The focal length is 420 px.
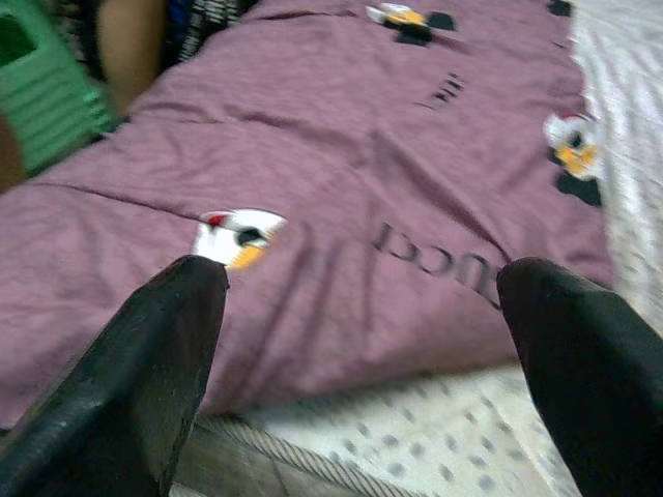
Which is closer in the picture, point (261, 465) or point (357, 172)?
point (261, 465)

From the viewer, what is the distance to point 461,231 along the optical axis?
0.890 ft

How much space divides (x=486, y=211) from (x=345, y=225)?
9.3 centimetres

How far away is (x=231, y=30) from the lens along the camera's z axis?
0.634 metres

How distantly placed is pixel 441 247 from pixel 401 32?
0.453m

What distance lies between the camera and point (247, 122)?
1.424ft

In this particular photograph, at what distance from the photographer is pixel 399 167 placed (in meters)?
0.302

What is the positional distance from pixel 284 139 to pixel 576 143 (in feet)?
0.962

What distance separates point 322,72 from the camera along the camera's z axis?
51.9 cm

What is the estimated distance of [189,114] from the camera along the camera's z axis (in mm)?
449

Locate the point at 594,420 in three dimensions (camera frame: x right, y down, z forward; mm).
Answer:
(42, 28, 68)

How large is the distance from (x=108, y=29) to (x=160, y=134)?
57.2 centimetres

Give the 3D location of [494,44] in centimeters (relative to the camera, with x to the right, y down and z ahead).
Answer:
(22.4, -27.1, 57.0)

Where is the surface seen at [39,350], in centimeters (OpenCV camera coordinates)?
(-16.0, 5.8, 23.5)

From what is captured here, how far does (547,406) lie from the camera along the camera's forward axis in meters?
0.082

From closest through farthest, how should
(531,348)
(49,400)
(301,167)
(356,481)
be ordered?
(49,400)
(531,348)
(356,481)
(301,167)

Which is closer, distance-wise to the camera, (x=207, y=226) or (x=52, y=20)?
(x=207, y=226)

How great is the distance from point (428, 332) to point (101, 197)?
291 millimetres

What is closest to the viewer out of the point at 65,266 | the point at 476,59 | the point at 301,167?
the point at 65,266

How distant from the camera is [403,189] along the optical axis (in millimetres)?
296

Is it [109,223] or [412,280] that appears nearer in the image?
[412,280]

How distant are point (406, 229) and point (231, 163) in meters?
0.196

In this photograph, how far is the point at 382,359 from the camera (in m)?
0.231
